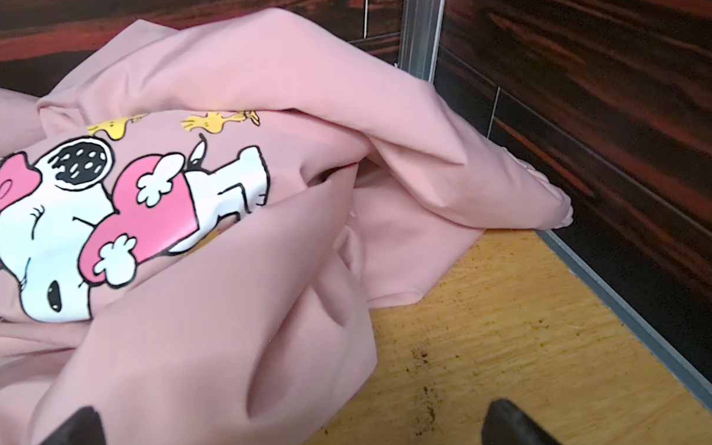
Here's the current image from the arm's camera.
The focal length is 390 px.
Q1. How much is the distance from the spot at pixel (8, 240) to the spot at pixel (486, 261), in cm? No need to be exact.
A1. 28 centimeters.

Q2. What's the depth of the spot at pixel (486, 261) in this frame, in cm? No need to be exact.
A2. 28 centimeters.

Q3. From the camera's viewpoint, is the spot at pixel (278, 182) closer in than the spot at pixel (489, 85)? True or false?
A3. True.

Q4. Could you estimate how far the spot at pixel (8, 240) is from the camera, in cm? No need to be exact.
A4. 17 centimeters.

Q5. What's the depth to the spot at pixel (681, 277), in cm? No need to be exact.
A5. 28 centimeters.

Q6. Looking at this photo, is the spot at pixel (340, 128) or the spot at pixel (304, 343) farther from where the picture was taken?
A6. The spot at pixel (340, 128).

